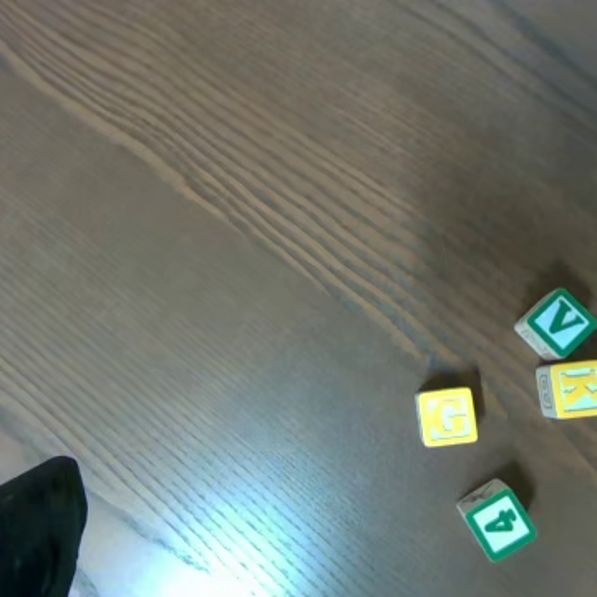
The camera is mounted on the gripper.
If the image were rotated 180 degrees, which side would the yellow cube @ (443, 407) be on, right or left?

Left.

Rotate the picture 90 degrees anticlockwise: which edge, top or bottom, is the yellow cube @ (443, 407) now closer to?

Top.

